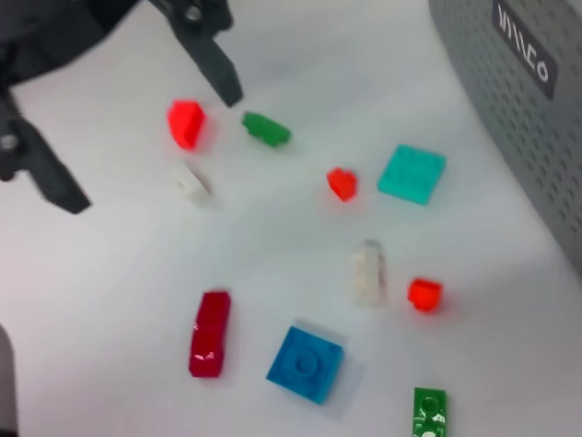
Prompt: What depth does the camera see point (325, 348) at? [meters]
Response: Roughly 0.301 m from the viewpoint.

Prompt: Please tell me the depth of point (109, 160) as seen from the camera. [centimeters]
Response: 41.3 cm.

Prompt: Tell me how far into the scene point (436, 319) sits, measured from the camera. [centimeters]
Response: Its depth is about 30.3 cm.

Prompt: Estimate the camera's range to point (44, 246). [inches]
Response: Somewhere near 15.3 in.

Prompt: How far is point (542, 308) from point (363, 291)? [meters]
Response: Somewhere around 0.093 m.

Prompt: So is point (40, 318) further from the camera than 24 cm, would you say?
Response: Yes.

